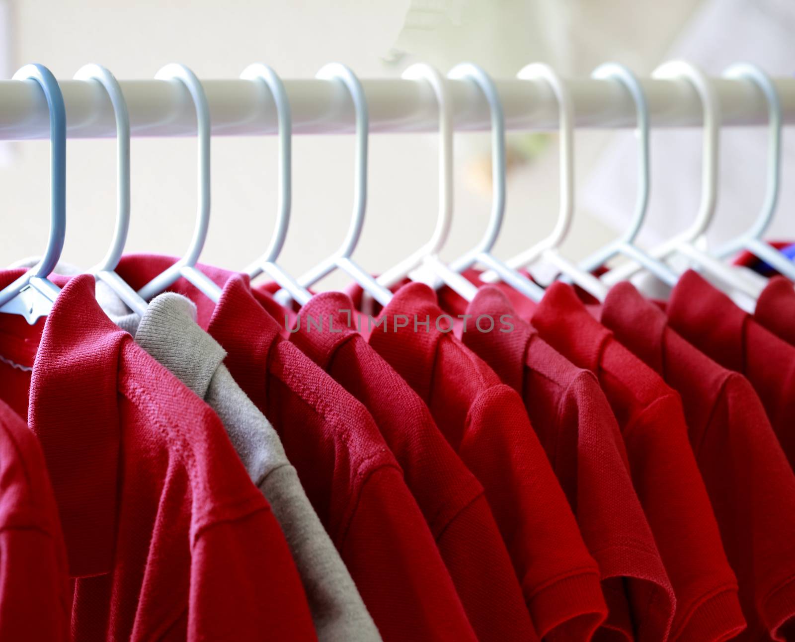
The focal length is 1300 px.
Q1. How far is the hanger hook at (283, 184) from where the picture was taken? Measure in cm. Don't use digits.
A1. Sixty-seven centimetres

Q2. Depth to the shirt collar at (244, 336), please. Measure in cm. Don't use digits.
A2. Fifty-nine centimetres

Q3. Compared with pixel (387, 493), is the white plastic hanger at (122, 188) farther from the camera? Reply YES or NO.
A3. YES

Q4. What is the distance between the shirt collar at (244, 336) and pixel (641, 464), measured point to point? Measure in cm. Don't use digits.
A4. Twenty centimetres

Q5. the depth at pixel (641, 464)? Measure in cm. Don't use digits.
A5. Sixty-three centimetres

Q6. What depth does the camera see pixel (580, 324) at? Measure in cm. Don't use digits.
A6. Sixty-seven centimetres

